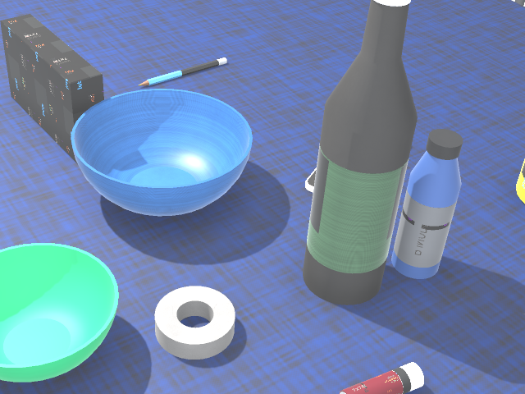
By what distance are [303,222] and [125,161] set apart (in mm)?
208

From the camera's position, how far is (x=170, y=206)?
2.483ft

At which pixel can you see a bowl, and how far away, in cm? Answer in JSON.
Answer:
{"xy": [162, 149], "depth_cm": 88.7}

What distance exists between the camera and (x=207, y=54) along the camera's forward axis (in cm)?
110.1

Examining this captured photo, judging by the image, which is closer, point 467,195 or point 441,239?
point 441,239

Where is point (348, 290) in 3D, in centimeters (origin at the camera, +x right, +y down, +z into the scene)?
(7.8, 8.5, 71.9)

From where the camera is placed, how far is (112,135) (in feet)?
2.837

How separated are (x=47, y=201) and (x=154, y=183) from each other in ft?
0.372

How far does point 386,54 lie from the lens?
1.963 feet

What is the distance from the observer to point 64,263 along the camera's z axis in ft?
2.275

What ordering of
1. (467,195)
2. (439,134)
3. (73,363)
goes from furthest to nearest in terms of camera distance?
(467,195) → (439,134) → (73,363)

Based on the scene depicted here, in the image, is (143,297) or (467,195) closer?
(143,297)

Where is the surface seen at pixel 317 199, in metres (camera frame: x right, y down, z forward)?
(0.048, 0.002, 0.685)

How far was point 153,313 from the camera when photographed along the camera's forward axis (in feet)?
2.313

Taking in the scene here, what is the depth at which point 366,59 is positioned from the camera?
0.607 metres

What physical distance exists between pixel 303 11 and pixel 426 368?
71.2 centimetres

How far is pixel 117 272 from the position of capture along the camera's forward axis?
0.744 meters

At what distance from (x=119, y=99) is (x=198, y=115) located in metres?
0.088
